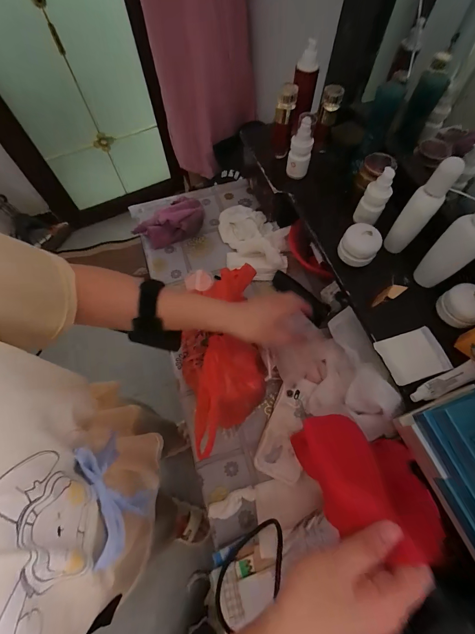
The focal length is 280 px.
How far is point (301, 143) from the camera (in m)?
0.514
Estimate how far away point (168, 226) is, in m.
0.633
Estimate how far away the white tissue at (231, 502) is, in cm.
44.3
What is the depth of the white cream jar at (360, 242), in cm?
46.8
